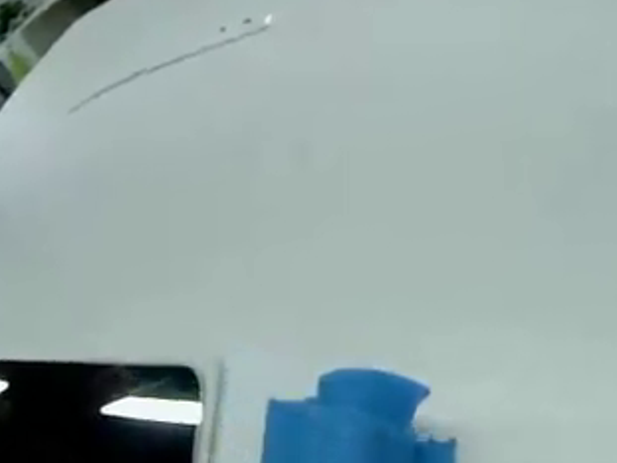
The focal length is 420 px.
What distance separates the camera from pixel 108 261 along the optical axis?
267mm

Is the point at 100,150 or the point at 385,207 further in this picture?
the point at 100,150

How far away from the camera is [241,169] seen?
26.8 cm

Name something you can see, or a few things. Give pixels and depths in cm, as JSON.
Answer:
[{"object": "blue cloth", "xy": [356, 448], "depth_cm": 9.9}]

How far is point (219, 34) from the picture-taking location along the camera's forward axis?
423 mm

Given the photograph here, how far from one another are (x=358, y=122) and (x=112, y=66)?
0.429m

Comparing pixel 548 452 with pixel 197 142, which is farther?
pixel 197 142

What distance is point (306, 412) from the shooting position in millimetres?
113

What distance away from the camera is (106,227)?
0.954 feet

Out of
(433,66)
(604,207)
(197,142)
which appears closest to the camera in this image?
(604,207)

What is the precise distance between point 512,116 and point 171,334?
232 mm

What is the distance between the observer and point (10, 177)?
45.5 centimetres

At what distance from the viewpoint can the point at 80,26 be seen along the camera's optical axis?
85.9 centimetres

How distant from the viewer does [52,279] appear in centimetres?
28.6

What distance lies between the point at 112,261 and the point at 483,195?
234 millimetres

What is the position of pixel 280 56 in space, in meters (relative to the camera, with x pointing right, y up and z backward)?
(-0.025, 0.154, -0.343)

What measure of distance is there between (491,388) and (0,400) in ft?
1.058

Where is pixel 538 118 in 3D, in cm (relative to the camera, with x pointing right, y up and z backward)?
(13.4, 7.6, -22.0)
